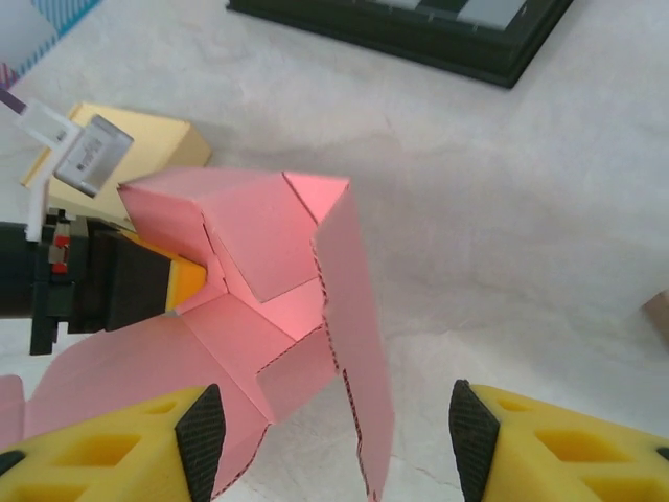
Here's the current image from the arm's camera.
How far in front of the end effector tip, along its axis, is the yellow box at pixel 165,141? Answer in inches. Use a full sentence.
The axial distance from the jaws to the yellow box at pixel 165,141 is 11.6 inches.

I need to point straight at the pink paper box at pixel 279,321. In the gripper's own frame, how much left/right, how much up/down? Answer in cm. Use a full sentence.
The sideways and vertical offset from the gripper's axis to the pink paper box at pixel 279,321 is 3.4 centimetres left and 8.2 centimetres down.

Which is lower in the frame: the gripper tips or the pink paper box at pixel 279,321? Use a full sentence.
The gripper tips are lower in the frame.

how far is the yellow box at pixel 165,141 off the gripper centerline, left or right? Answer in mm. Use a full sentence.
The arm's lateral step to align the jaws with the yellow box at pixel 165,141 is 146 millimetres left.

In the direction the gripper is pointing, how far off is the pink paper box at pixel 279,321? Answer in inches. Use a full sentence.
Along where the gripper points, the separation between its tips and the pink paper box at pixel 279,321 is 5.8 inches.

